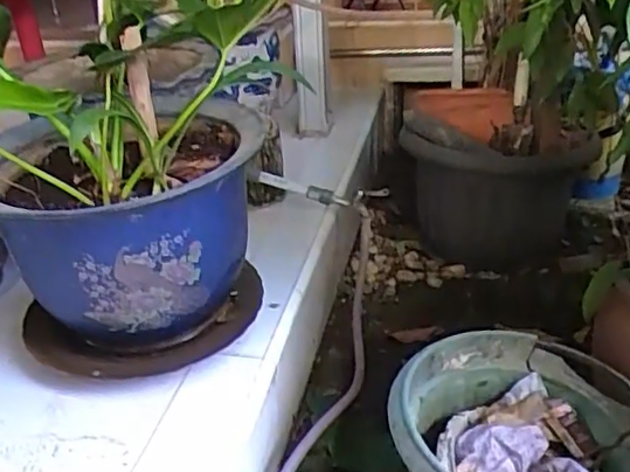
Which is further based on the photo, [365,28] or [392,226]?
[365,28]

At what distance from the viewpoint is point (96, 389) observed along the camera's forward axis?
3.261 ft

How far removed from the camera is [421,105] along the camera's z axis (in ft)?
5.648

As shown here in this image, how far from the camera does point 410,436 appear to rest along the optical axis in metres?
0.889

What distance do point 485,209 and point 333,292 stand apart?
1.465 feet

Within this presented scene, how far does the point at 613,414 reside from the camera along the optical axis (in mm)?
1034

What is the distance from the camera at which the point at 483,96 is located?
1.656m

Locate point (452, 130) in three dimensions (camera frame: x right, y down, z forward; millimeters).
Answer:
(355, -272, 1700)

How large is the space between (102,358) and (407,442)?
49.0 cm

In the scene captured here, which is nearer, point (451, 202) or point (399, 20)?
point (451, 202)

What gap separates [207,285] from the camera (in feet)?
3.290

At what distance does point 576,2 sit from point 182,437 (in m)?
0.868

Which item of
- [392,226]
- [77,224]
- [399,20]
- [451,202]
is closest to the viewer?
[77,224]

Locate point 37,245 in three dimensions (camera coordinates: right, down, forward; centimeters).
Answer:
(-38.3, 1.4, 90.2)

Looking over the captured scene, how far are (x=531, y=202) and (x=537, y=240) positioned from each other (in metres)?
0.176

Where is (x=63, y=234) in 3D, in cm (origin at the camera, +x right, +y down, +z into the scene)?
(-33.2, -0.2, 86.3)

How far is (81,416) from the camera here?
96.1cm

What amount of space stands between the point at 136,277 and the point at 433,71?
1.502 meters

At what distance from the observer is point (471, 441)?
1.009m

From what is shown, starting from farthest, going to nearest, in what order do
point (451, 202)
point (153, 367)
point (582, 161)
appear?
point (451, 202), point (582, 161), point (153, 367)

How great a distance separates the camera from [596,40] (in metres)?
1.329

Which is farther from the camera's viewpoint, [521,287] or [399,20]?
[399,20]

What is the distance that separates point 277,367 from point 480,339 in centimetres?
33.3
